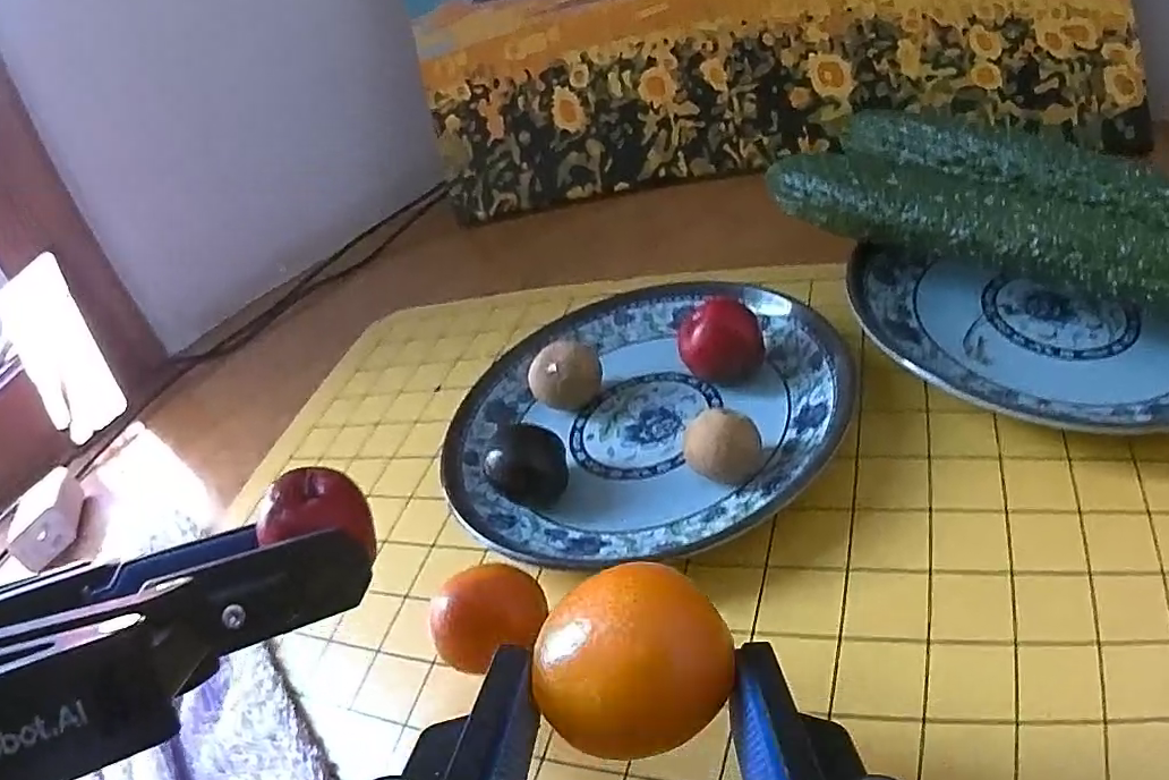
Operator: In Hebrew reading order, which of the brown ball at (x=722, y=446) or the apple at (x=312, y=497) would be read last? Format: JSON
Robot: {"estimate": "the apple"}
Operator: To set a sponge in the same half of the image as the apple, should the robot put it in the right or left half? Format: JSON
Robot: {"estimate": "left"}
